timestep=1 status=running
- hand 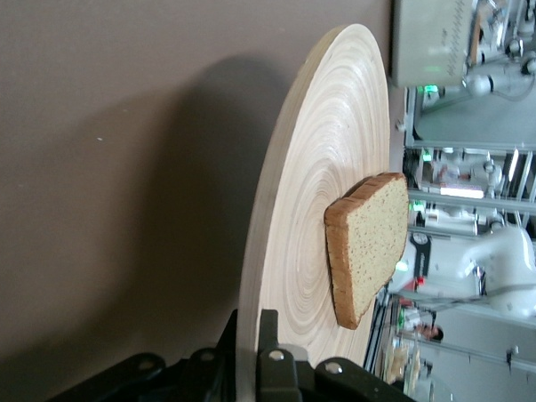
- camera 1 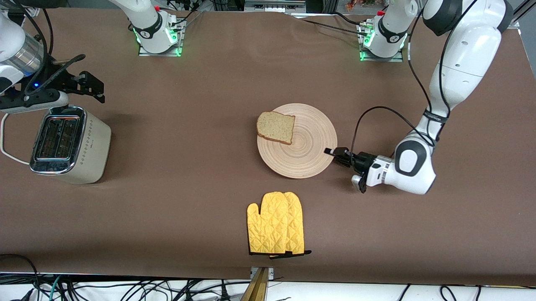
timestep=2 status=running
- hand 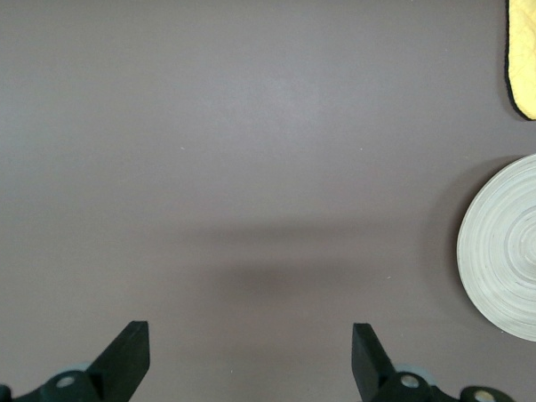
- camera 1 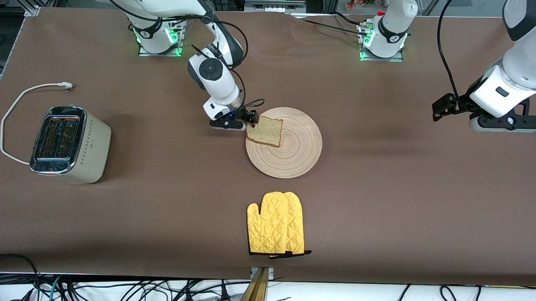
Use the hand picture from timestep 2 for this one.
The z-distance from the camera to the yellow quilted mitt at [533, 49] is 48.3cm.
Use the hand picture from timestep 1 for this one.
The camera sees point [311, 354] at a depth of 25.6cm.
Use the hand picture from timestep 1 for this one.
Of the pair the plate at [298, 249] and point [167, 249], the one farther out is the plate at [298, 249].
